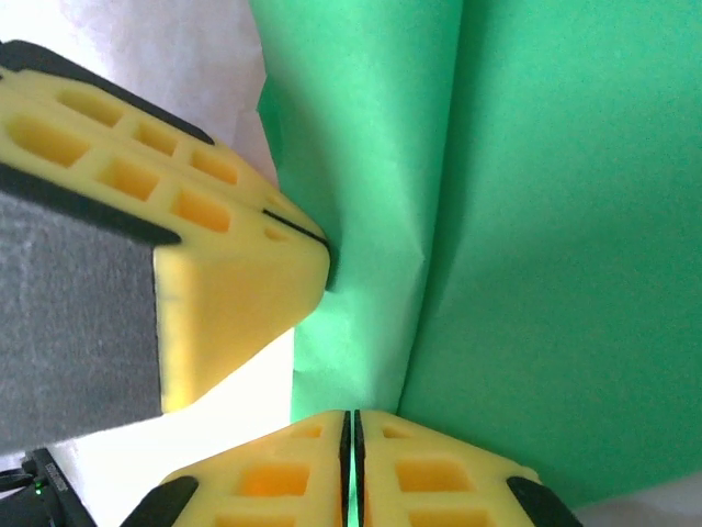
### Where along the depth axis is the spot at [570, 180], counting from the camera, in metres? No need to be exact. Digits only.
0.06

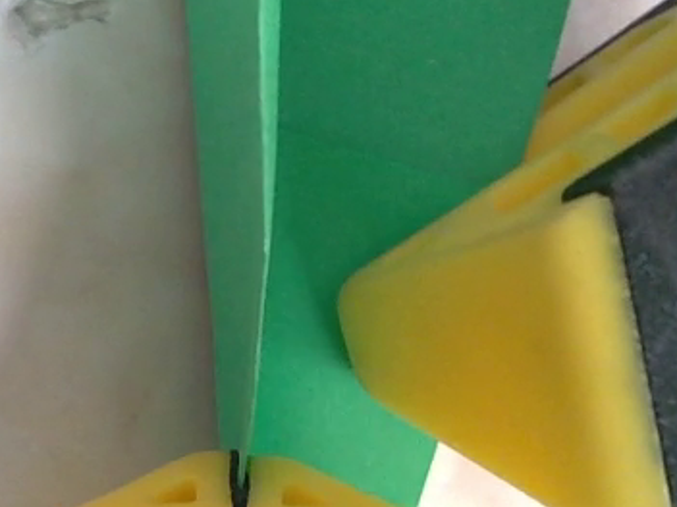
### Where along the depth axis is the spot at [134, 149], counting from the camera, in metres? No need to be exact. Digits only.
0.10

